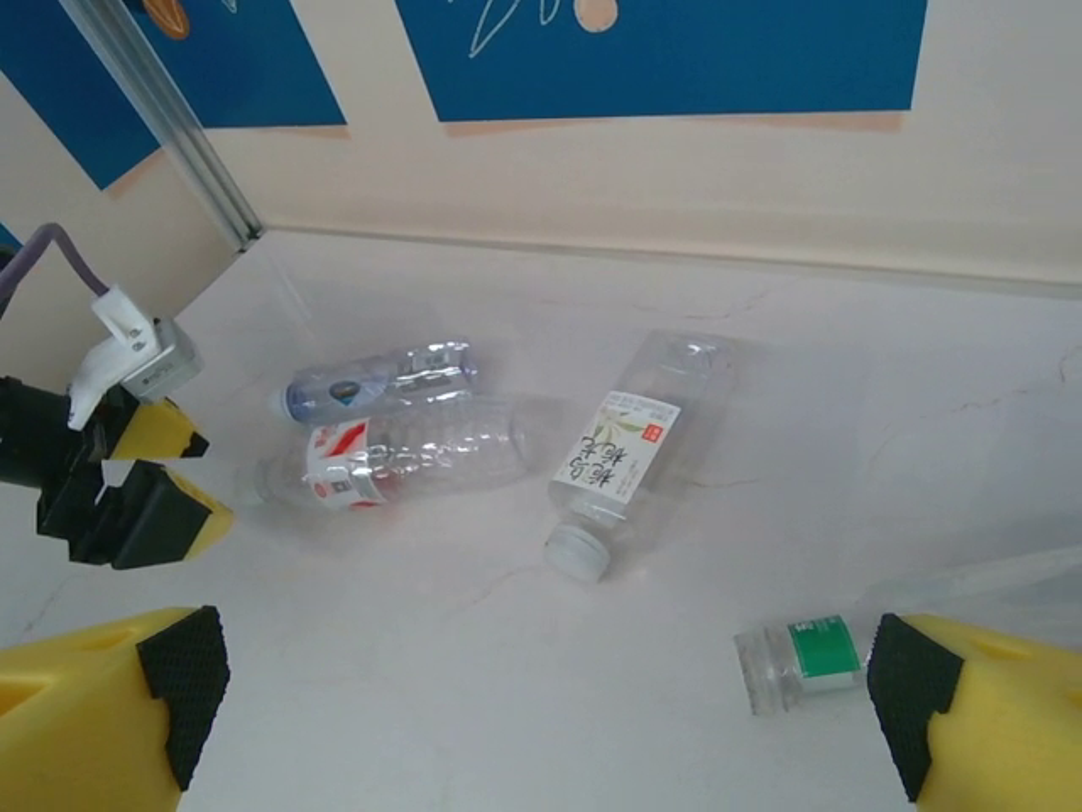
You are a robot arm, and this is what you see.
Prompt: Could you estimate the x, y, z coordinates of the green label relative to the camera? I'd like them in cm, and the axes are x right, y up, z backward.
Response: (13.9, -11.7, -32.1)

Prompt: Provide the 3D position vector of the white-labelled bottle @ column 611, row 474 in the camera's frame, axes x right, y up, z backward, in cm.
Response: (4.6, -4.3, -41.9)

